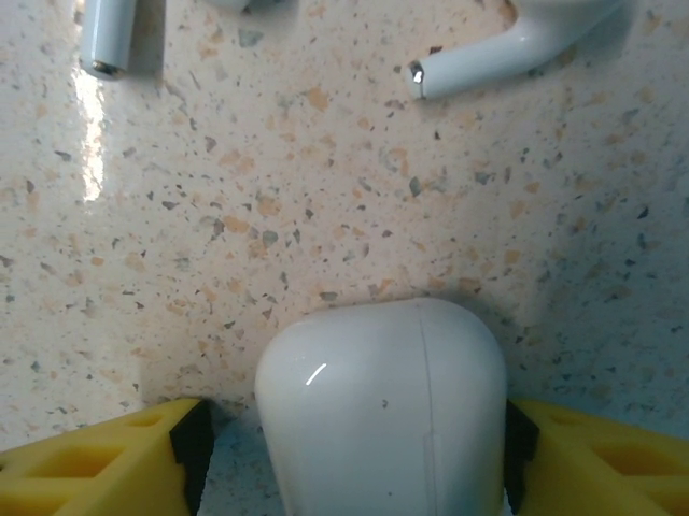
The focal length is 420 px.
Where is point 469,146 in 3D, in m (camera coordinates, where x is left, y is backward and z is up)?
(-0.021, -0.071, 0.020)

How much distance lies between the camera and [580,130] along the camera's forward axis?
2.78 inches

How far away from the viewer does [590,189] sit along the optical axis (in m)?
0.074

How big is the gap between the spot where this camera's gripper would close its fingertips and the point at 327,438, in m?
0.025

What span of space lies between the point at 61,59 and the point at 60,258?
35mm

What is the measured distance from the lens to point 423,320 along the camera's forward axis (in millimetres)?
71

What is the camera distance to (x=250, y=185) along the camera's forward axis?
7.4 centimetres

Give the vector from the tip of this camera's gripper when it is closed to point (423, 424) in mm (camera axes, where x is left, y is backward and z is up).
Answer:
(-11, 25, 8)

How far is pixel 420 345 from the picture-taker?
2.68 inches

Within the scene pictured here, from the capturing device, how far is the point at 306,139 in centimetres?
7.1

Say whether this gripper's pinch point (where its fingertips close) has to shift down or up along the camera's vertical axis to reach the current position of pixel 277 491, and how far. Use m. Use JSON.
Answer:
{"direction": "down", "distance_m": 0.021}

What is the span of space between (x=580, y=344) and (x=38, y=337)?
111mm

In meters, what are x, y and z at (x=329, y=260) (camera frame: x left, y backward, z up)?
(0.003, -0.079, 0.000)

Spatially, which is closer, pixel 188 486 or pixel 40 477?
pixel 40 477

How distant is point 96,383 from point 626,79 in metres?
0.115

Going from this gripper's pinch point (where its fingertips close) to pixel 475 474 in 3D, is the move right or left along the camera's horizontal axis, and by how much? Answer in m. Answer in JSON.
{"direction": "right", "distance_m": 0.021}

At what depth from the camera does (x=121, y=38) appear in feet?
0.198

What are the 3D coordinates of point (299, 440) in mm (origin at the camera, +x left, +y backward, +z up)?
(8, -71, -30)

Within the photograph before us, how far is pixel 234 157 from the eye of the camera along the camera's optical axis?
72 millimetres

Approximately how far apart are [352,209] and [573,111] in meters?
0.040

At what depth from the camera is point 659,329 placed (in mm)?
85
